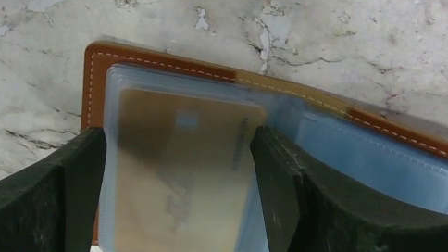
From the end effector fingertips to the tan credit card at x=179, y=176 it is 23 millimeters.
